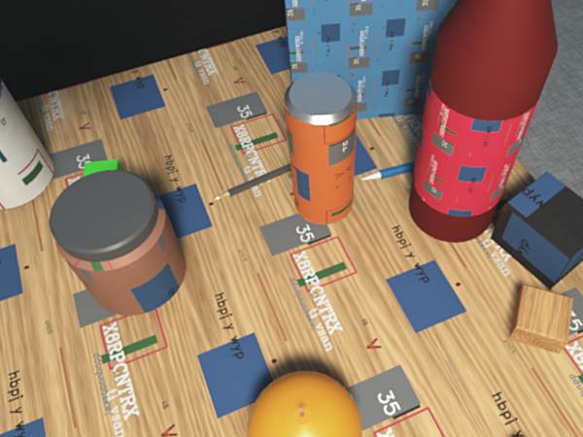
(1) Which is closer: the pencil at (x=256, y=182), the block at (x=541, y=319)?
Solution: Pretty sure it's the block.
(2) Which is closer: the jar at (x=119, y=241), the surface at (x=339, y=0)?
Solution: Pretty sure it's the jar at (x=119, y=241).
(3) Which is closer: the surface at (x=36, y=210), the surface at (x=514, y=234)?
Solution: Pretty sure it's the surface at (x=514, y=234).
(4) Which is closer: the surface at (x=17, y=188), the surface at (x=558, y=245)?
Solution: Pretty sure it's the surface at (x=558, y=245).
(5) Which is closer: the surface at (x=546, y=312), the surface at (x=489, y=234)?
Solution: Pretty sure it's the surface at (x=546, y=312).
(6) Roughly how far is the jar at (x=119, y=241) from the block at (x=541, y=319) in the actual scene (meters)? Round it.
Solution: It's about 0.31 meters.
